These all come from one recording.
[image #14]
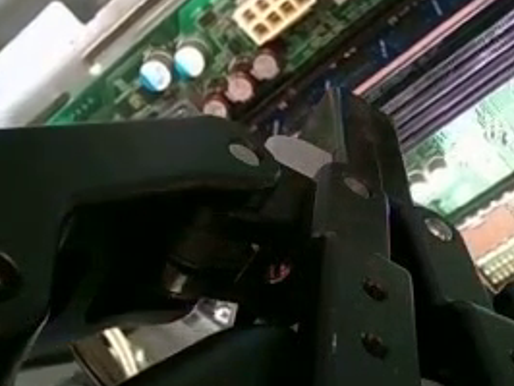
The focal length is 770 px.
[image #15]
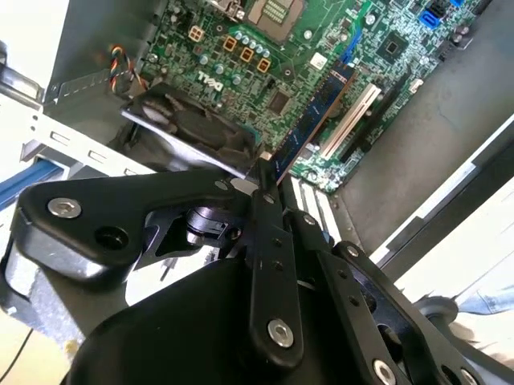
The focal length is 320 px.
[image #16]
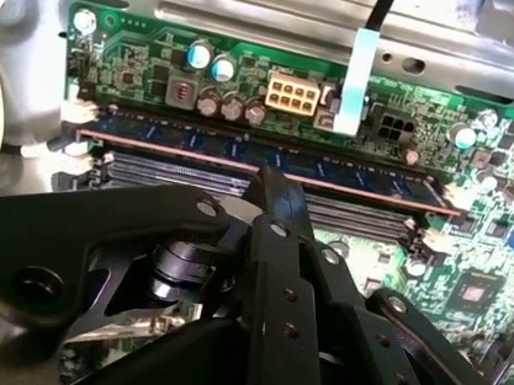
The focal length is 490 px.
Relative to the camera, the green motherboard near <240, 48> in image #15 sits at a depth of 11.8 inches.
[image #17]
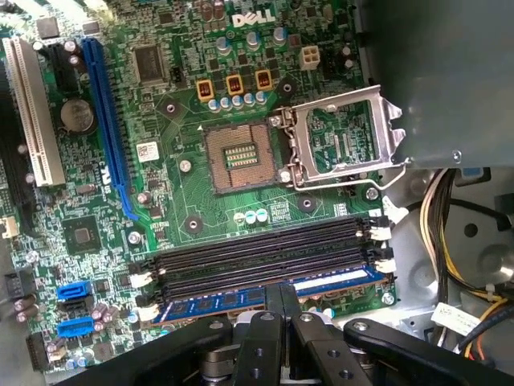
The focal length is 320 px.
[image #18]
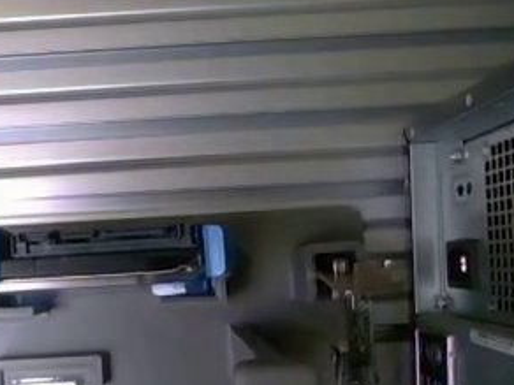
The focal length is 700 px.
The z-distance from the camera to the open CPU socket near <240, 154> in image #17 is 8.0 inches.
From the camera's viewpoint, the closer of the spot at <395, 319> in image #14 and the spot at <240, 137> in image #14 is the spot at <395, 319> in image #14.
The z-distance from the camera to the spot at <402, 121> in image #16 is 7.4 inches.
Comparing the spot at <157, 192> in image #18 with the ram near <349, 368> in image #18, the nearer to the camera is the ram near <349, 368> in image #18.
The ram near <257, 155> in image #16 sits 6.9 inches from the camera.
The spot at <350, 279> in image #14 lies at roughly 3.6 inches from the camera.
